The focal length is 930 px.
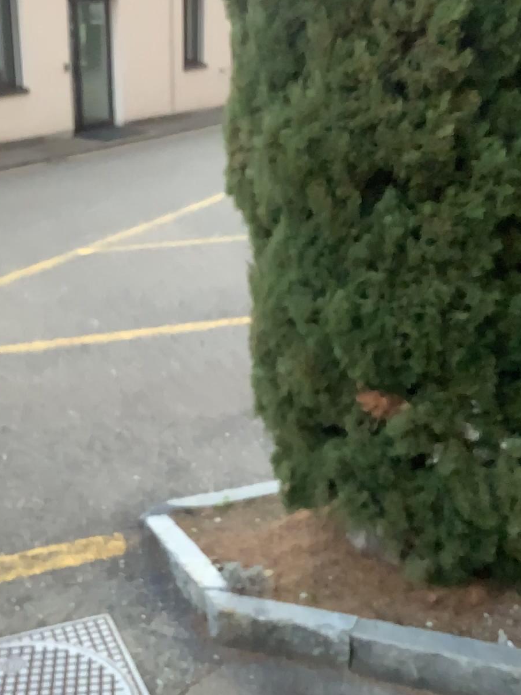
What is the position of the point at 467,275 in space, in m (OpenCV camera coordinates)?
(0.43, -0.15, 1.98)

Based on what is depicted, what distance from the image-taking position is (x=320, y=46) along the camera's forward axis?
188 cm

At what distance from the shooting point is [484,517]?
228 centimetres

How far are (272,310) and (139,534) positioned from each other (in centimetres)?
105

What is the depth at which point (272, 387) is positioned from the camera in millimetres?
2376

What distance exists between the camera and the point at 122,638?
2.41m

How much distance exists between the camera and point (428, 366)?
6.89 ft

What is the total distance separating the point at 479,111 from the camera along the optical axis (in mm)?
1973

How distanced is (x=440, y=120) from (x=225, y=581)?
4.29ft

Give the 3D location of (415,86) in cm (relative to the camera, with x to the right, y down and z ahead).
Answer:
(30, -52, 188)

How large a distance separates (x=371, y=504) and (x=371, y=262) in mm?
650

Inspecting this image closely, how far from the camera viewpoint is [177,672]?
2.27 meters

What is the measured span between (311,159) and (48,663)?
1394 mm

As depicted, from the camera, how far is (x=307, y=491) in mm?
2390

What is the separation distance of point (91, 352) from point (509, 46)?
3.19 m

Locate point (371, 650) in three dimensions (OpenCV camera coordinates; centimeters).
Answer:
(27, 73, 222)

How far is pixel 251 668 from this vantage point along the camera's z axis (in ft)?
7.43
